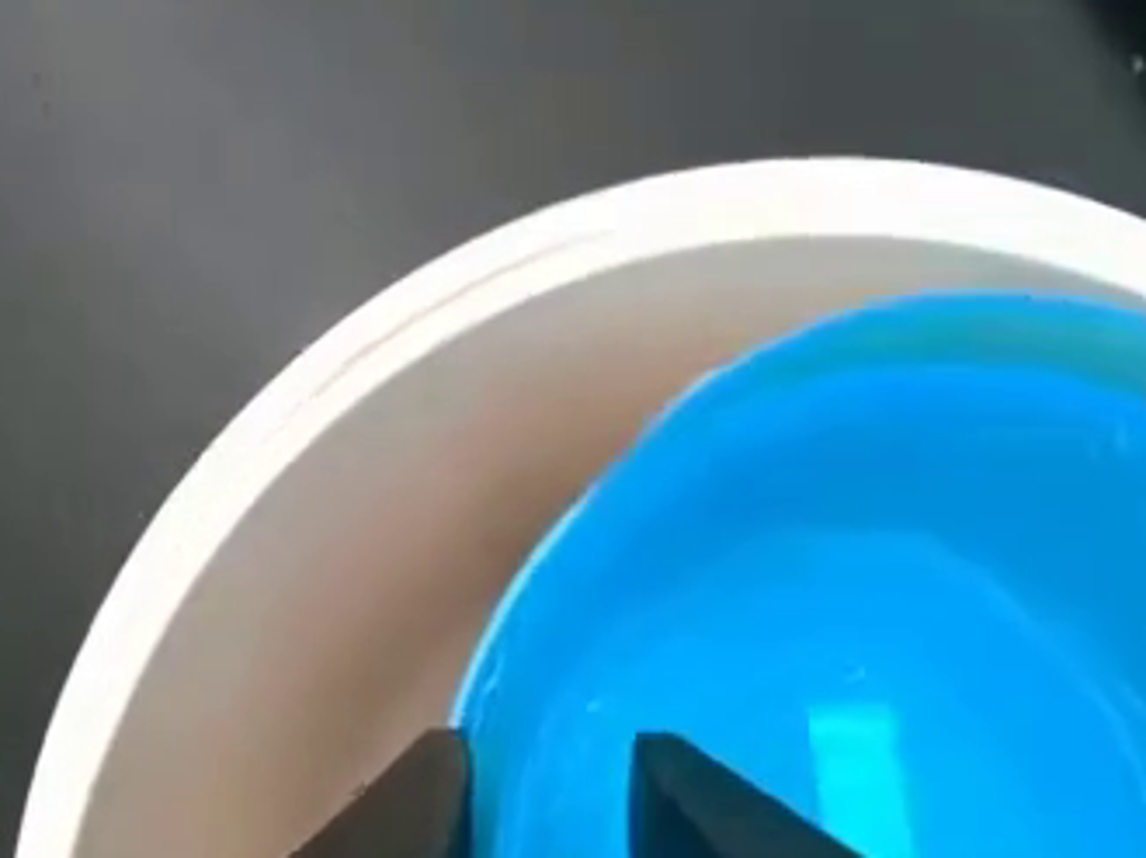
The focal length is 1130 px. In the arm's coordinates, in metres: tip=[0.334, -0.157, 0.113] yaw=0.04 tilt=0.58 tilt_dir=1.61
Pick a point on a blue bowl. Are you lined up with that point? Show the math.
Blue bowl: pixel (977, 696)
Spot straight below the gripper: (484, 813)
Error right in the picture ≈ 0.054 m
Error up in the picture ≈ 0.011 m
Picture right, in the arm's axes = (cos(yaw), sin(yaw)) = (cos(0.04), sin(0.04)) = (0.999, 0.040)
Picture up, in the arm's axes = (-sin(yaw), cos(yaw)) = (-0.040, 0.999)
Move = error right * picture right + error up * picture up = 0.054 * (0.999, 0.040) + 0.011 * (-0.040, 0.999) = (0.054, 0.013) m
Target = tip + move = (0.334, -0.157) + (0.054, 0.013) = (0.388, -0.144) m
Length of the move = sqrt(0.054^2 + 0.013^2) = 0.056 m
Lined up (within 0.02 m)? 0.056 >= 0.02, so no
